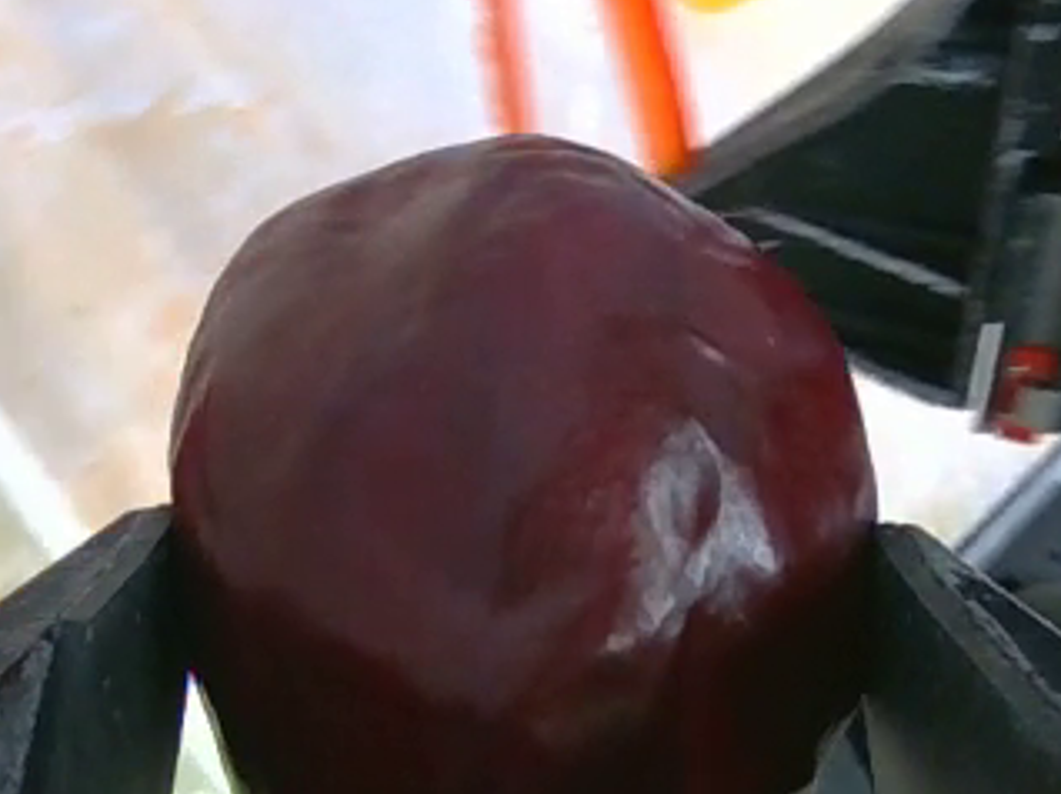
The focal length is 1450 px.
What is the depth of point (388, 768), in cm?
11.9
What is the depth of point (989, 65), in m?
0.232
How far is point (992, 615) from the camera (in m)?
0.113
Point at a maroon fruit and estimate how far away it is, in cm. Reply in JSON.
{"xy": [522, 455], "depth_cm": 11.9}
